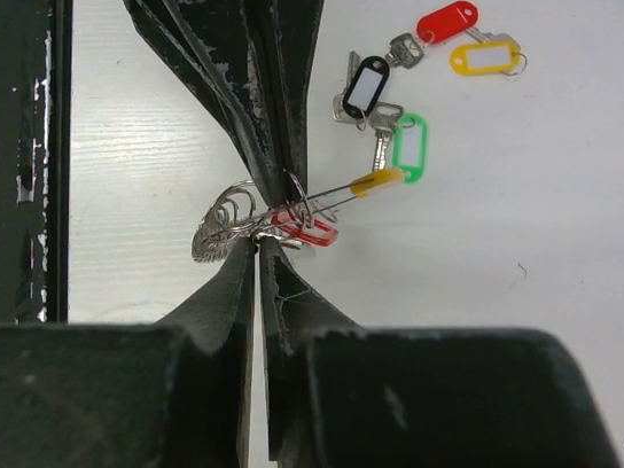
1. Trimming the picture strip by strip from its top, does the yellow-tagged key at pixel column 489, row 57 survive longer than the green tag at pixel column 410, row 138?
no
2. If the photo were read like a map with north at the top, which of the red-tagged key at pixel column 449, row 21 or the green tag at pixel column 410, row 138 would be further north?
the red-tagged key
